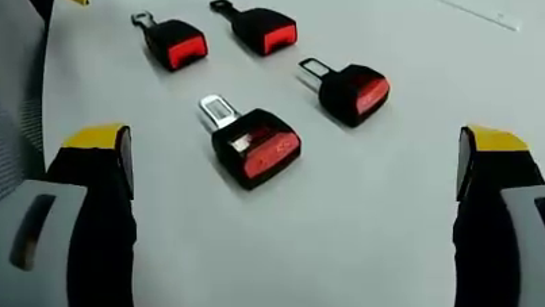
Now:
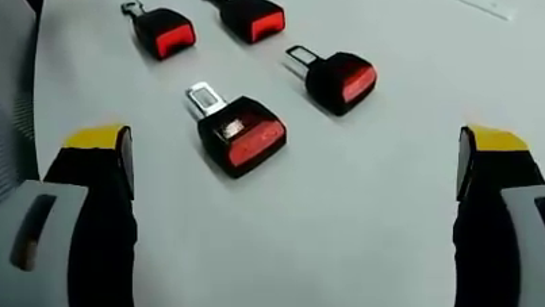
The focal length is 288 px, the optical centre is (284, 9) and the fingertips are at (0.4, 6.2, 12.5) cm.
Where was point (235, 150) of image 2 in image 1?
[251, 162]
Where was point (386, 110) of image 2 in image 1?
[398, 121]
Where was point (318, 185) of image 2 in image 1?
[332, 196]
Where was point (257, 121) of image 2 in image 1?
[272, 133]
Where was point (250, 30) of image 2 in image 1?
[263, 42]
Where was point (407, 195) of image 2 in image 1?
[418, 204]
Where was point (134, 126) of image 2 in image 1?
[134, 128]
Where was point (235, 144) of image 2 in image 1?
[250, 156]
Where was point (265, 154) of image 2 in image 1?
[280, 166]
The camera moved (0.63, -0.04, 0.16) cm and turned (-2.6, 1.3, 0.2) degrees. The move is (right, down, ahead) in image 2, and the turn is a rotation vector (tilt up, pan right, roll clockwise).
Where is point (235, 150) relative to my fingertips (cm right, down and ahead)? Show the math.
Match in image 1: (251, 162)
Lens distortion: large, but it mostly cancels out here
With the camera's turn undone = (251, 162) rotated by (2.6, -1.3, -0.2) degrees = (246, 146)
Shift in x = 246 − 235 = 11 px
Pixels from centre = 246 − 284 = -38 px
Depth = (focal length × move right − pixels from centre × move ahead) ÷ shift = (288 × 0.63 − (-38) × 0.16) ÷ 11 = (181.44 − (-6.08)) ÷ 11 = 187.52 ÷ 11 = 17.0 cm
Right of the camera ≈ -3.2 cm
Down from the camera ≈ 9.3 cm
From the fingertips = (right, down, depth) − fingertips = (-3.2, 9.3, 17.0) − (0.4, 6.2, 12.5) = (-3.6, 3.1, 4.5) cm
Between the fingers? no
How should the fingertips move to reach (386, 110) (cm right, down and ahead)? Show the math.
Match in image 1: (398, 121)
Lens distortion: too large to triangulate
Depth by eye ≈ 23.9 cm
Right of the camera ≈ 9.2 cm
Down from the camera ≈ 9.2 cm
From the fingertips = (right, down, depth) − fingertips = (9.2, 9.2, 23.9) − (0.4, 6.2, 12.5) = (8.8, 3.0, 11.4) cm
Between the fingers? no
